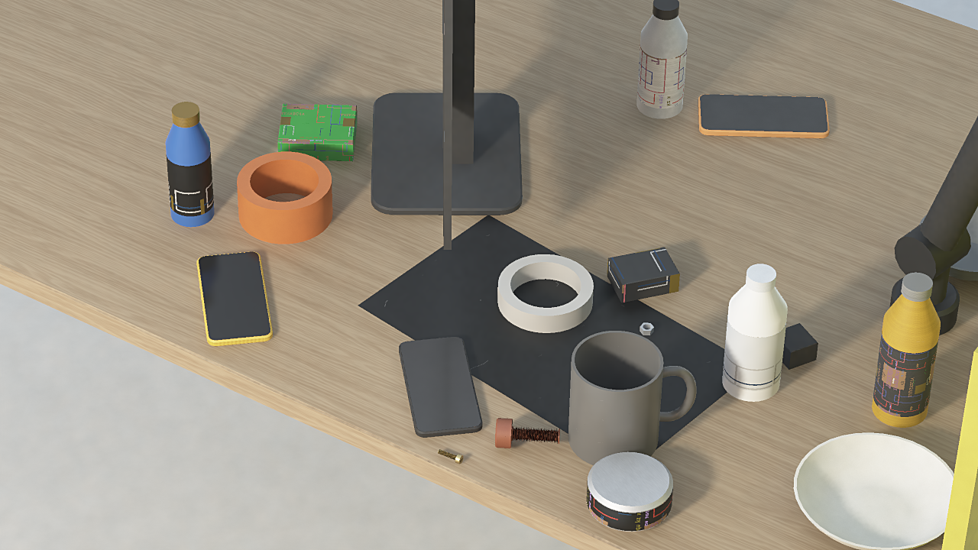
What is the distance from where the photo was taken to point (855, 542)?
110.41 inches

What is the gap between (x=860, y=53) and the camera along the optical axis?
344.7 centimetres

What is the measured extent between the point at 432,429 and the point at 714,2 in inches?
33.41

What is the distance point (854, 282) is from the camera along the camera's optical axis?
312.0 cm

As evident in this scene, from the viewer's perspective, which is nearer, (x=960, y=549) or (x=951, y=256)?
(x=960, y=549)

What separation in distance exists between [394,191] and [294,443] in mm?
839

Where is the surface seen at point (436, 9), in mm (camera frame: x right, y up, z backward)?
(-64, 325, -3506)

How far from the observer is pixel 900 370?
113.97 inches

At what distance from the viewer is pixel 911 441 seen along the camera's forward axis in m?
2.877

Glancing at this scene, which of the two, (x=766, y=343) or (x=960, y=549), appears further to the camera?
(x=766, y=343)

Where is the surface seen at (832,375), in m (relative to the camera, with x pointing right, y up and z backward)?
(0.360, -0.105, -3.003)

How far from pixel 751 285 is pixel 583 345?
0.181 m

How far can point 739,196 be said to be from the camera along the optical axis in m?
3.232

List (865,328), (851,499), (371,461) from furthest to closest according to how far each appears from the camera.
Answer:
(371,461)
(865,328)
(851,499)

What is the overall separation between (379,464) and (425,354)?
0.954 meters

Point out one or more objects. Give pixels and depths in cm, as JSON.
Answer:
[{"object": "mug", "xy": [620, 396], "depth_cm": 282.6}, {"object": "box", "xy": [642, 274], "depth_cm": 308.2}]

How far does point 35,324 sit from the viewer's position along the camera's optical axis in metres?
4.155

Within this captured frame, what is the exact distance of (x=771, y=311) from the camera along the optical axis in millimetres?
2903
